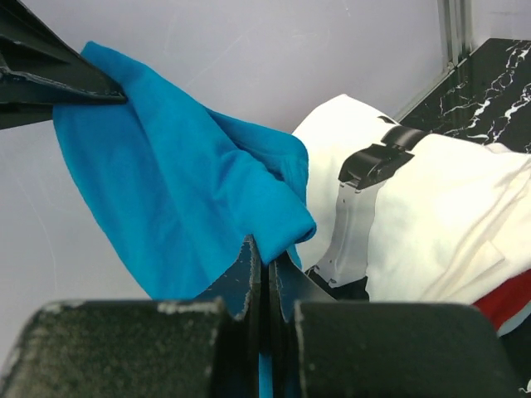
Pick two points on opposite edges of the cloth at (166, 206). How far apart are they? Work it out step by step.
Real span: about 10.9 cm
Edge pixels: (133, 275), (212, 111)
Span in pixels = sqrt((212 - 133)^2 + (275 - 111)^2) = 182 px
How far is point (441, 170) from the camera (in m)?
0.250
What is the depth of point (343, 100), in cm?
37.5
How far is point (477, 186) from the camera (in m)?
0.227
